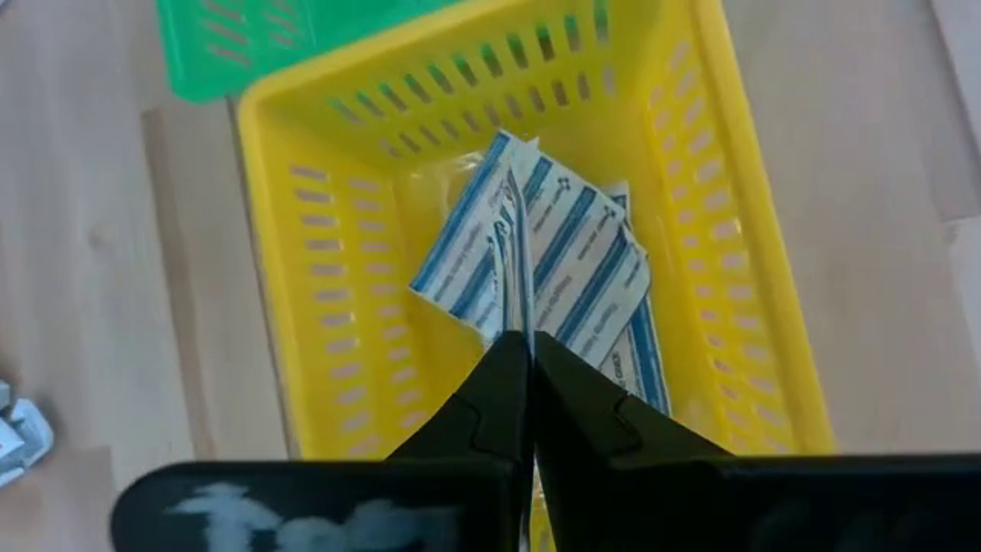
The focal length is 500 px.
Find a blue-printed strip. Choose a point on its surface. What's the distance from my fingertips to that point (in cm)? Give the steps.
Where the fingertips would meet: pixel (536, 359), depth ≈ 10.9 cm
Blue-printed strip: pixel (479, 181), depth ≈ 15.5 cm
Ahead = object depth − fingertip depth = 15.5 − 10.9 = 4.6 cm
Right of the fingertips ≈ -1.3 cm
Down from the fingertips ≈ -4.7 cm
Distance = √(ahead² + right² + down²) = √(4.6² + (-1.3)² + (-4.7)²) = 6.7 cm
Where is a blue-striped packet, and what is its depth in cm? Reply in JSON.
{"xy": [632, 365], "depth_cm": 15.0}
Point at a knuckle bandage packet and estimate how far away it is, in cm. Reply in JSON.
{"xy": [567, 267], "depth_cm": 15.2}
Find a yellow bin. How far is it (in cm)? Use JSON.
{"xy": [601, 75], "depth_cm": 14.1}
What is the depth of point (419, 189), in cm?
17.2
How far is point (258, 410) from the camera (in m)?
0.192
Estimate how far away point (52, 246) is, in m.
0.220
